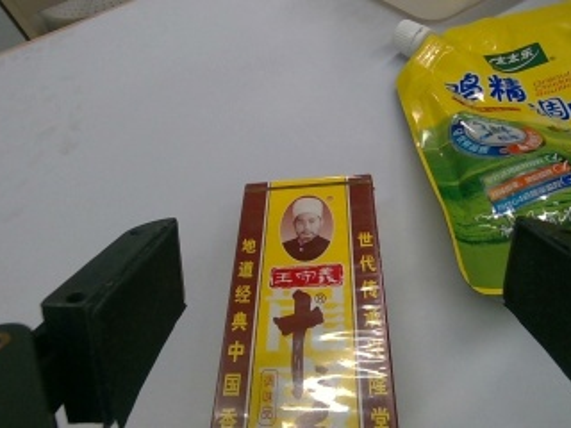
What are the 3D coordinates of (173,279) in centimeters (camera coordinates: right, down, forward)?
(-2.7, 1.6, 9.5)

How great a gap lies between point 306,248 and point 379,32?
0.203 m

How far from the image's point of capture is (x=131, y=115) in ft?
0.890

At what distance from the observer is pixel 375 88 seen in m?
0.244

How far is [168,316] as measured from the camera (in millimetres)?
92

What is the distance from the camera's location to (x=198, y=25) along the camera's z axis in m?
0.333

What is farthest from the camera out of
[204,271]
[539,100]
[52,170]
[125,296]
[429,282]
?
[52,170]

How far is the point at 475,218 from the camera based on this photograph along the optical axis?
0.150 m

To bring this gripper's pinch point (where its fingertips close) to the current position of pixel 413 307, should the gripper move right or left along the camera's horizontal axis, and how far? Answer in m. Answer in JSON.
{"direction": "right", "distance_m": 0.038}

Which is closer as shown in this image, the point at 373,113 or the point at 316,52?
the point at 373,113

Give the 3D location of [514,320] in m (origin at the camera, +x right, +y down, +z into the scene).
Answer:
(0.089, 0.041, 0.146)

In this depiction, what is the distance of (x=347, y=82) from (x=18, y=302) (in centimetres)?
22.1

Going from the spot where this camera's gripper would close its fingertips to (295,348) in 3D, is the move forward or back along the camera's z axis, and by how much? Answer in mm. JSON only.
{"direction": "forward", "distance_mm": 19}

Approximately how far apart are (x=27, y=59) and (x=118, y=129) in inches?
6.32

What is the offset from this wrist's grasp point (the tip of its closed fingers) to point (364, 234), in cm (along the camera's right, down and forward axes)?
(1.7, 0.1, 4.2)

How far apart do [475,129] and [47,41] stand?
1.238 feet

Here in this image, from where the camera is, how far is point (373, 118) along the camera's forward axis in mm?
227

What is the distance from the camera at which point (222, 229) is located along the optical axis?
0.651ft

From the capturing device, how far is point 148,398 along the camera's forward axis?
15.4 cm

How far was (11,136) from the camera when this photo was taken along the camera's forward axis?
0.280 meters

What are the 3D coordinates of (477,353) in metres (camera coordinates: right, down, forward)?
(0.072, 0.053, 0.141)

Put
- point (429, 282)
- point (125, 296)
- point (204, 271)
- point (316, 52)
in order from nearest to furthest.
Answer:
point (125, 296) < point (429, 282) < point (204, 271) < point (316, 52)

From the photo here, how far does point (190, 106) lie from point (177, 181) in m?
0.068

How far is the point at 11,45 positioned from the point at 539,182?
1.448m

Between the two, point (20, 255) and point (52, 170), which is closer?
point (20, 255)

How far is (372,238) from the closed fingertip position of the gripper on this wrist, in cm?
4.5
